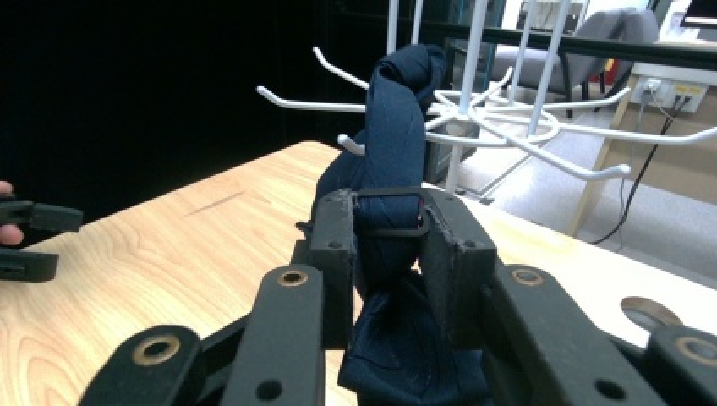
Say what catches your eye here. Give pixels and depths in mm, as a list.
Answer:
- thin black buckle (389, 210): 110 mm
- dark blue strap (394, 127): 128 mm

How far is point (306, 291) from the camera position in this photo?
0.219ft

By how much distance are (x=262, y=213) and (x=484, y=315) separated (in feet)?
1.390

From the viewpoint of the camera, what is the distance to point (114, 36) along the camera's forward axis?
0.839 metres

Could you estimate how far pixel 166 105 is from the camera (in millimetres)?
989

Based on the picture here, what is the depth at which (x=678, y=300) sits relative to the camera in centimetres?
35.9

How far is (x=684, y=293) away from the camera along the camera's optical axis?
0.367 meters

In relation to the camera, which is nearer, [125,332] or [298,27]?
[125,332]

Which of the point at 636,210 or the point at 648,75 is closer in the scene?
the point at 648,75

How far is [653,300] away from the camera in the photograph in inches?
14.12

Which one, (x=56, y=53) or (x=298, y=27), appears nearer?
(x=56, y=53)

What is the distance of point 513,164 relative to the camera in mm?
2061

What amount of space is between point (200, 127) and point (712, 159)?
1.527 metres

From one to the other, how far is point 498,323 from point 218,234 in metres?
0.412

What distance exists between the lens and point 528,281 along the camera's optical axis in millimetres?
70

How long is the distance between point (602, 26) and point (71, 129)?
3156 millimetres

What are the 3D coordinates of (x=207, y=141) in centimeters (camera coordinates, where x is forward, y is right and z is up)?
(112.7, -46.2, 18.8)

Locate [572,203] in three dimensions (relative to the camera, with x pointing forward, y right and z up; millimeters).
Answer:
(1713, 1005, -6)
